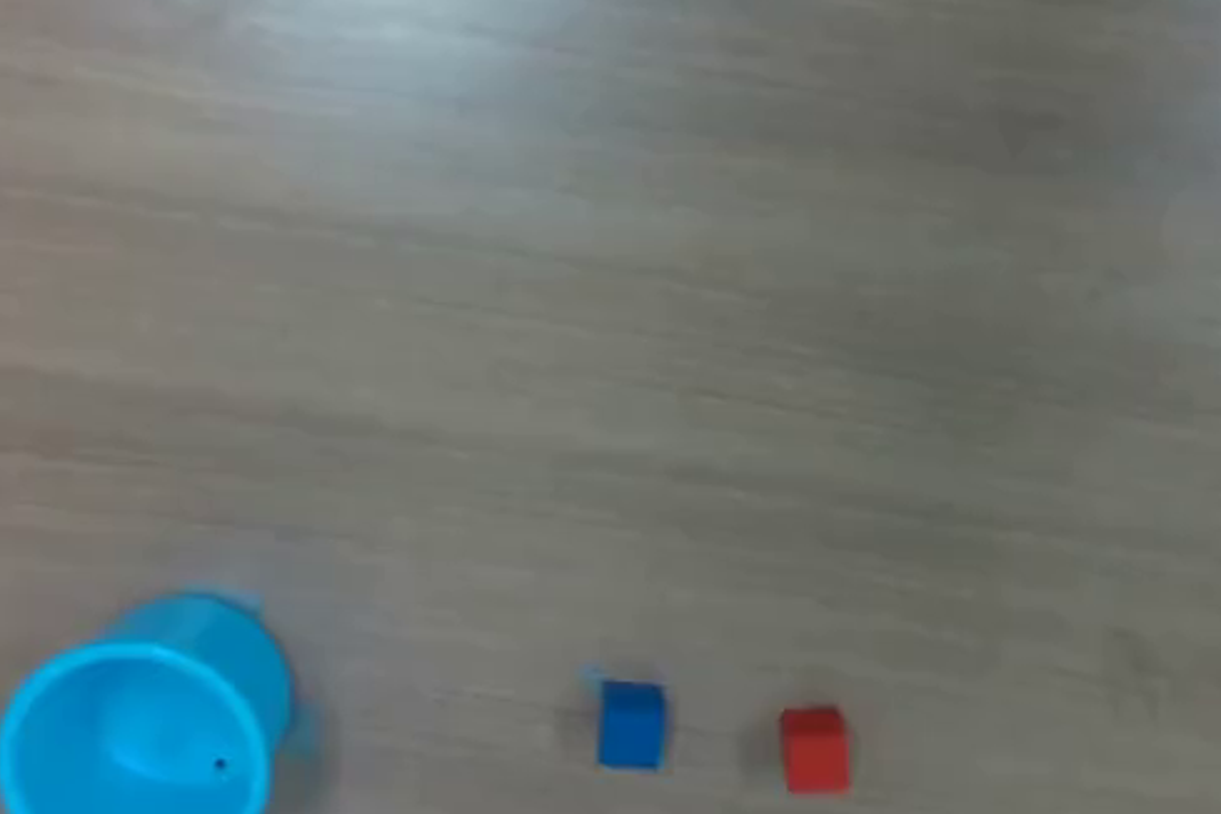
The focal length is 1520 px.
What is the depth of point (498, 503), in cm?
62.2
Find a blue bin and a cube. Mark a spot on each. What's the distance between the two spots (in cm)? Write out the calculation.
Blue bin: pixel (138, 742), depth ≈ 63.9 cm
Cube: pixel (632, 705), depth ≈ 62.1 cm
Difference across the image ≈ 20.6 cm
Depth difference = 63.9 − 62.1 = 1.8 cm
Total distance = √(difference across the image² + depth difference²) = √(20.6² + 1.8²) = 20.7 cm
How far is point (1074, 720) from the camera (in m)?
0.647
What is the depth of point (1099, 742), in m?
0.649
